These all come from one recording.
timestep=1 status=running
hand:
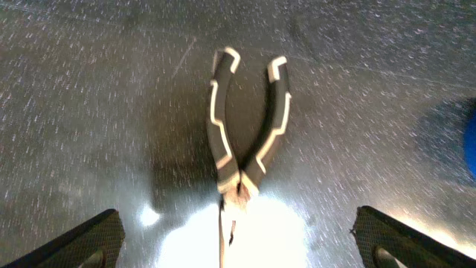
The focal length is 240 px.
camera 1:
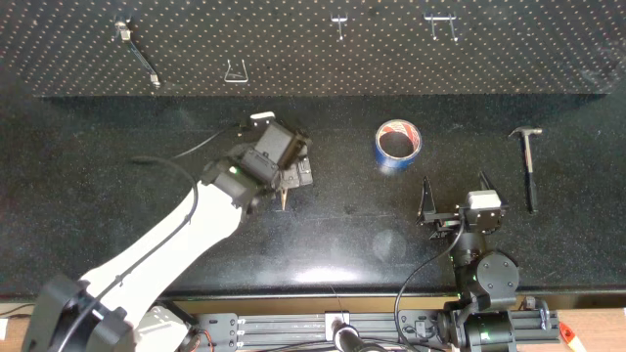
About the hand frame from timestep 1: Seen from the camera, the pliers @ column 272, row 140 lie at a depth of 16 cm.
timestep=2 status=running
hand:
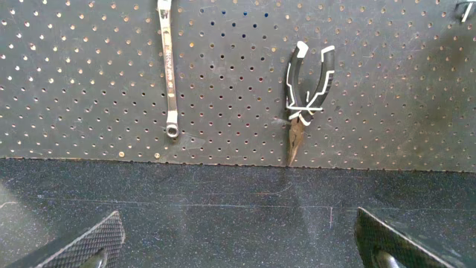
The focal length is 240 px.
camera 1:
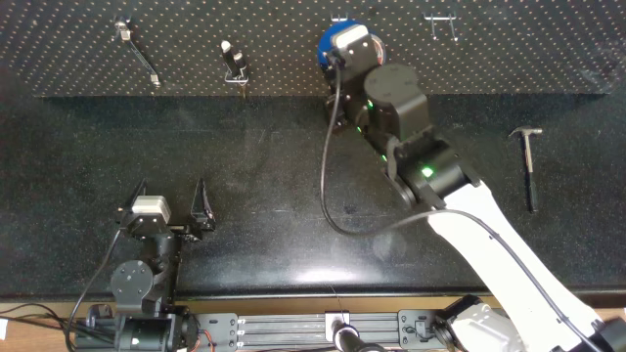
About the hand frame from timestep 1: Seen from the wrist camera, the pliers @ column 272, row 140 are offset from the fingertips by 2 cm right.
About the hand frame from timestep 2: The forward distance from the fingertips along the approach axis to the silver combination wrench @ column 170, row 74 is 23 cm.
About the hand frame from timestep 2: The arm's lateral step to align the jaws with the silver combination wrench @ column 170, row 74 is 9 cm left.
